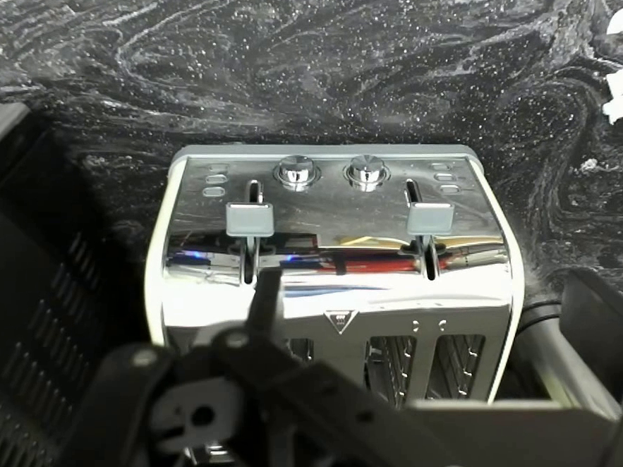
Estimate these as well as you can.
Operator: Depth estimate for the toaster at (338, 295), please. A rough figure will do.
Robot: approximately 33 cm
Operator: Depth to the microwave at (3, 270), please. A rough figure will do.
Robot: approximately 35 cm
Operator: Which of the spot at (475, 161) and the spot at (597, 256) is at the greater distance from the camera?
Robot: the spot at (597, 256)
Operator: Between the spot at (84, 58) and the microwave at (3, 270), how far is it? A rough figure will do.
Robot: approximately 17 cm
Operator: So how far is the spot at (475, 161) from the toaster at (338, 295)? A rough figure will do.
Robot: approximately 20 cm
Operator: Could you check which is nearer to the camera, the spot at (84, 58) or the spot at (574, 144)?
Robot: the spot at (84, 58)
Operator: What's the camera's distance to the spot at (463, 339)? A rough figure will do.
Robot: approximately 37 cm
